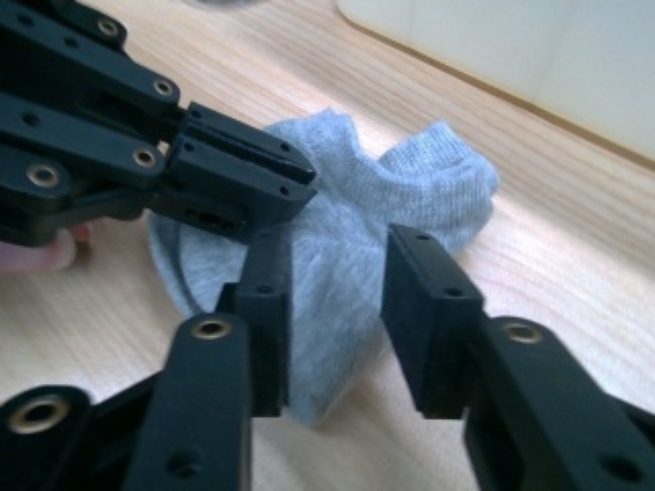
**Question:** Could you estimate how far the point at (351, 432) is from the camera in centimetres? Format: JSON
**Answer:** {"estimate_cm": 11.7}

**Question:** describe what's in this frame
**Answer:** Two black robot grippers are at a crumpled grey sock on a light wood surface, with a whitish object at the top right and a bit of a finger at the left edge.

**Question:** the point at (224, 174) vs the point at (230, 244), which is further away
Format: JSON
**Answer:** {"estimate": "point at (230, 244)"}

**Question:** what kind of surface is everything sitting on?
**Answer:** It's a light wood-grain surface, probably a tabletop.

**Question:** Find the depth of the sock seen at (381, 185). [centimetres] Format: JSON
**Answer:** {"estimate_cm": 11.4}

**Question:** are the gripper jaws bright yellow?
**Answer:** No, they're black.

